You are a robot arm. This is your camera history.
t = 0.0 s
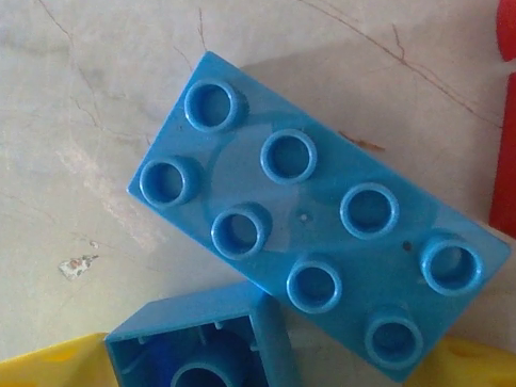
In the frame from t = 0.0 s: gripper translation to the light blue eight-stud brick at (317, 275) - right by 0.9 cm, up by 2.9 cm, back by 1.0 cm
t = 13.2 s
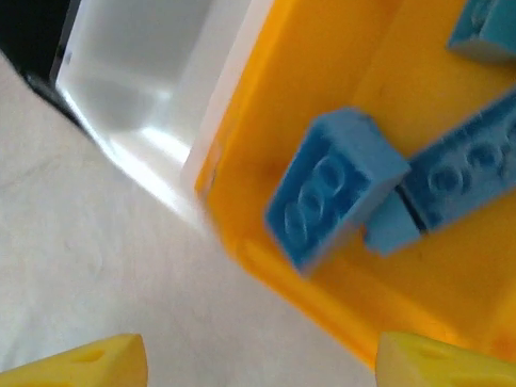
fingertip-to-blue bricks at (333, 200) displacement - right by 2.8 cm, up by 0.2 cm, forward by 7.2 cm
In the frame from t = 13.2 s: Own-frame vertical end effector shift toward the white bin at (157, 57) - up
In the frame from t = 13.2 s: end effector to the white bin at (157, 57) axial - 20.6 cm
